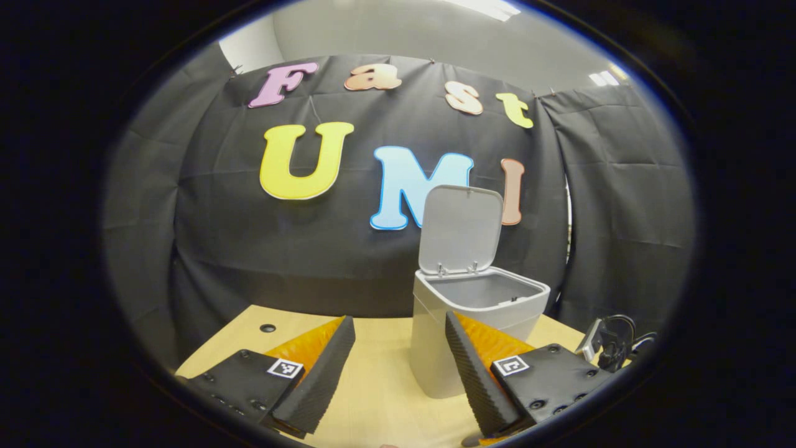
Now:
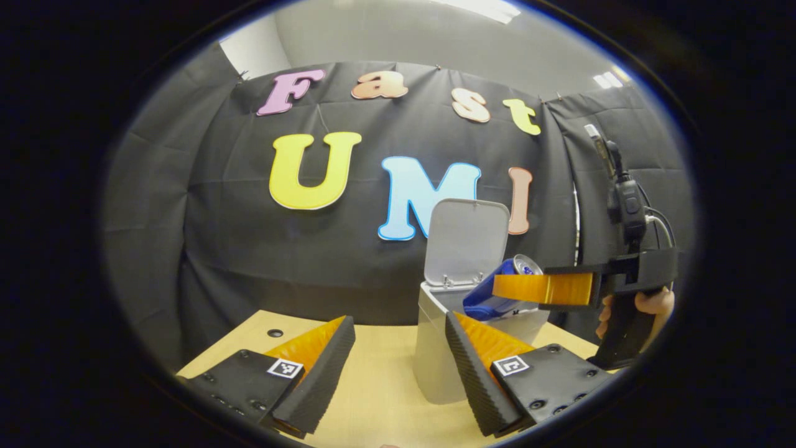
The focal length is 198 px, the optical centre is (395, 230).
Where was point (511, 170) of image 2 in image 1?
[503, 162]
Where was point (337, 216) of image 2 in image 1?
[329, 206]
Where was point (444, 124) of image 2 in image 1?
[437, 116]
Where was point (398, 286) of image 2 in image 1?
[392, 276]
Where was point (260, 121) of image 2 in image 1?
[252, 113]
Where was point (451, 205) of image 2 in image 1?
[444, 191]
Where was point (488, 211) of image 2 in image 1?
[482, 199]
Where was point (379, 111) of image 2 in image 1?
[372, 102]
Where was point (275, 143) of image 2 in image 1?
[266, 134]
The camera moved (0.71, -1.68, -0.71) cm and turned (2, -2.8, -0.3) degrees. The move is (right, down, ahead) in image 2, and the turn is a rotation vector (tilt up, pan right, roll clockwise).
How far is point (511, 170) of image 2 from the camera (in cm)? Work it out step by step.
Match in image 1: (503, 162)
Lens distortion: too large to triangulate
Depth ~ 79.3 cm
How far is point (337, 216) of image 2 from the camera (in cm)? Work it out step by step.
Match in image 1: (329, 206)
Lens distortion: small
Corrected for the turn = (329, 206) rotated by (-2, 2.8, 0.3) degrees = (340, 213)
Shift in x = 340 - 337 = 3 px, too small to triangulate
Depth ~ 71.3 cm
